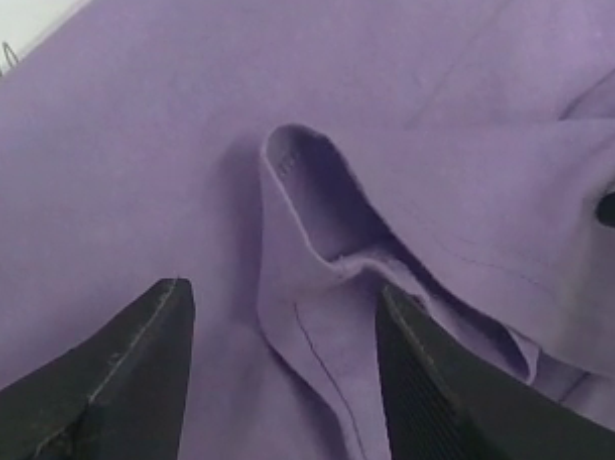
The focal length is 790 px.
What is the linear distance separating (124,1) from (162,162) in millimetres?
39

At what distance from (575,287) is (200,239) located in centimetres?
11.0

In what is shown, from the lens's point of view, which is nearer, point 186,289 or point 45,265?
point 186,289

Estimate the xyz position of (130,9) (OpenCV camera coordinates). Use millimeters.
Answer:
(-41, -52, 182)

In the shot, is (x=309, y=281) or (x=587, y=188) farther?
(x=587, y=188)

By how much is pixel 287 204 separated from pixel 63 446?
0.326 feet

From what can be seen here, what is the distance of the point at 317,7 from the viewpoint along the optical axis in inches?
8.14

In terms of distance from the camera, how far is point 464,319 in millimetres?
199

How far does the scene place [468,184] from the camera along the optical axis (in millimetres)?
210

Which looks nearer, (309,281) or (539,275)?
(309,281)

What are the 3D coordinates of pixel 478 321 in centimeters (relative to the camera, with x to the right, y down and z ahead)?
(4.3, 2.3, 20.2)

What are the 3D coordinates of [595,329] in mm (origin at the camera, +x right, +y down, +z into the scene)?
(85, 29, 236)

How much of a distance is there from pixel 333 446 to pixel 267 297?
1.71 inches

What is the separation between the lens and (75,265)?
0.173 m

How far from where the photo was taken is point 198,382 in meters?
0.186

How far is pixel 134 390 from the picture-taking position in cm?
9.6

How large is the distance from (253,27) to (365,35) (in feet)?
0.114

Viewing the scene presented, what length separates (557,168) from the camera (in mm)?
224

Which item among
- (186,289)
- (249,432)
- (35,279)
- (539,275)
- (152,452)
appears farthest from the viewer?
(539,275)

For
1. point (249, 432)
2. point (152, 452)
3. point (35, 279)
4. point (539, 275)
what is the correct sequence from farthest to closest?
point (539, 275), point (249, 432), point (35, 279), point (152, 452)

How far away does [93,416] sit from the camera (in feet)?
0.273

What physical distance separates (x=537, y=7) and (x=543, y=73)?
0.069ft

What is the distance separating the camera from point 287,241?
171 mm
